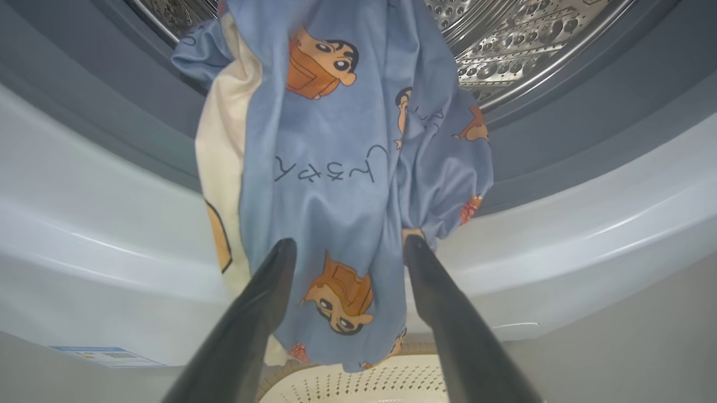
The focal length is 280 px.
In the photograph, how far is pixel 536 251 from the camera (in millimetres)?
200

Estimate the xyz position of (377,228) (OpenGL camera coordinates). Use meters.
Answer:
(0.009, -0.015, -0.122)

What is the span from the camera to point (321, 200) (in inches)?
4.62

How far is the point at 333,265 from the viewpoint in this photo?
0.13m

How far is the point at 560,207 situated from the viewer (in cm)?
17.0

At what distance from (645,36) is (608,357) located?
1.593 ft

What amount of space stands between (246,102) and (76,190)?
8.3 cm

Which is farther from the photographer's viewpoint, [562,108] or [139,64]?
[562,108]

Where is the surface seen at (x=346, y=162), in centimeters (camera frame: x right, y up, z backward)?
(-0.5, 1.5, -12.3)

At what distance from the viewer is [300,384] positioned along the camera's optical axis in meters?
0.28

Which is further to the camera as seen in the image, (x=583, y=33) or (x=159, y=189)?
(x=583, y=33)

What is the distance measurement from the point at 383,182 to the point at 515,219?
0.11 metres

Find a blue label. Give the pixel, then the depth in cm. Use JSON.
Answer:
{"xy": [106, 355], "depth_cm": 26.7}

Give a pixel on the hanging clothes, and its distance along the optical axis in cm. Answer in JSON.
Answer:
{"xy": [336, 139], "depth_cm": 12.5}

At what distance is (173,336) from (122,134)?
0.685ft

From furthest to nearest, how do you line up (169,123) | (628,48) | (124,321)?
(124,321) → (628,48) → (169,123)

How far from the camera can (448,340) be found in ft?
0.21

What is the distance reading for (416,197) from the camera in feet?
0.43

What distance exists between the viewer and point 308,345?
163mm
